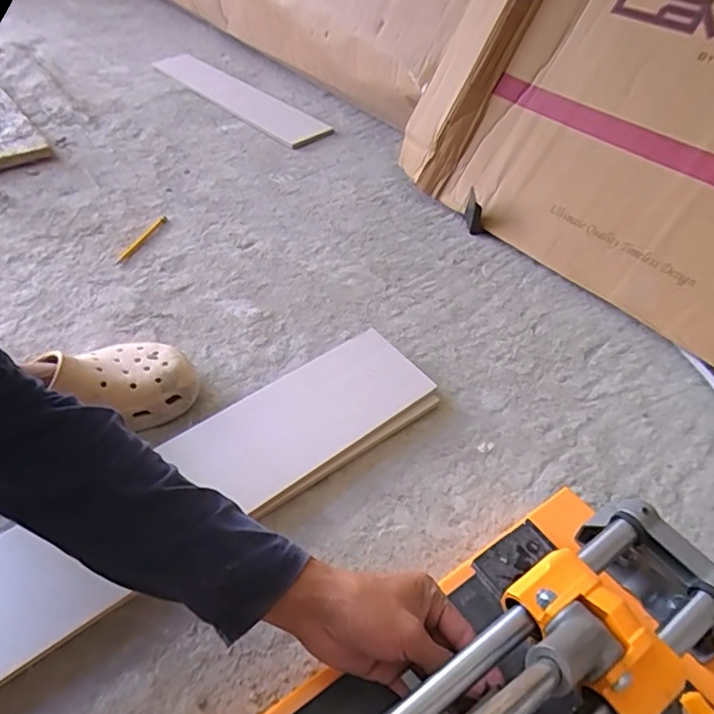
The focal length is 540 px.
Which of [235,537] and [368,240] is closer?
[235,537]

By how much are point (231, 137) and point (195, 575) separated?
37.66 inches

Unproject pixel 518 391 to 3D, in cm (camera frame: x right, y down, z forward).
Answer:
(18.6, 4.0, 62.5)

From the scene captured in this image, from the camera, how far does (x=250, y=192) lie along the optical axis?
0.938m

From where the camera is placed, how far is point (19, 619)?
43.8cm

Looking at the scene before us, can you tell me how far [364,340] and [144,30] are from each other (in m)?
1.479

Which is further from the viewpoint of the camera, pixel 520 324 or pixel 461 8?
pixel 461 8

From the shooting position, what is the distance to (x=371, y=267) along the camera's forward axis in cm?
78.1

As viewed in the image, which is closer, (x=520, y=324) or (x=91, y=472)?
(x=91, y=472)

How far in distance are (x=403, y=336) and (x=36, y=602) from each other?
0.460m

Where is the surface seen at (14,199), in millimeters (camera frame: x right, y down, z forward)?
(-589, -270, 932)

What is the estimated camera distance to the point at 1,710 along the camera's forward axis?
0.411 meters

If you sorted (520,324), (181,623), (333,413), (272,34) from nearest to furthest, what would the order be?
(181,623) < (333,413) < (520,324) < (272,34)

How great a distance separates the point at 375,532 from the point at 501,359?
27.2cm

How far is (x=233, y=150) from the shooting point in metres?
1.061

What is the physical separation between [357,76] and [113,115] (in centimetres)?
54.8

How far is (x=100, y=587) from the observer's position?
449mm

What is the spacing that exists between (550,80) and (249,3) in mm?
725

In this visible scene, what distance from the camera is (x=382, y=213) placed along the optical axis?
88.6 centimetres

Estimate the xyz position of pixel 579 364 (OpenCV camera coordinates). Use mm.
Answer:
(269, 10, 656)

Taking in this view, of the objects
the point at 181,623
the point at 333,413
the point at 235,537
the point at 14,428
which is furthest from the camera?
the point at 333,413

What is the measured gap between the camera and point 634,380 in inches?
25.01

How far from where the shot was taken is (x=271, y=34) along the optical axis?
1.229 m
